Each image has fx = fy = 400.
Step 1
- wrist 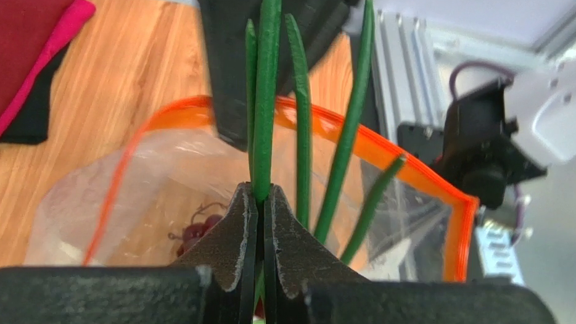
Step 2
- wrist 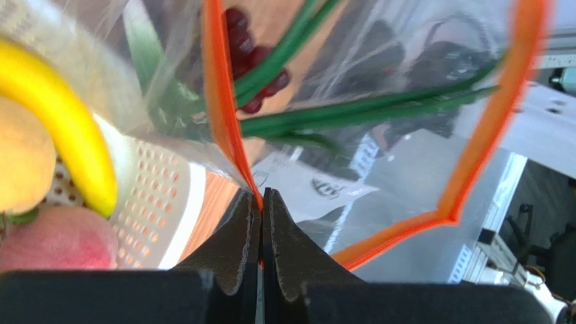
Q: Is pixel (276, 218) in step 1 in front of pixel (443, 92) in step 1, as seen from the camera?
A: yes
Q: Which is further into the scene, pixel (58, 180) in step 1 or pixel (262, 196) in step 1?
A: pixel (58, 180) in step 1
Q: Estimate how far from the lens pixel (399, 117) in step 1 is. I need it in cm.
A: around 51.3 cm
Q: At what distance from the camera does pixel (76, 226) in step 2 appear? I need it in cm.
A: around 25.1 cm
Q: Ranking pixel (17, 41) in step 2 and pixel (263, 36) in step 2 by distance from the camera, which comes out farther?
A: pixel (263, 36) in step 2
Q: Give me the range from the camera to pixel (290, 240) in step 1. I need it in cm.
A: around 9.3 cm
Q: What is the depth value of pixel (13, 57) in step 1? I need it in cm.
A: around 37.0 cm
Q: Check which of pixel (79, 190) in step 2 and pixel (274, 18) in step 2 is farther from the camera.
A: pixel (274, 18) in step 2
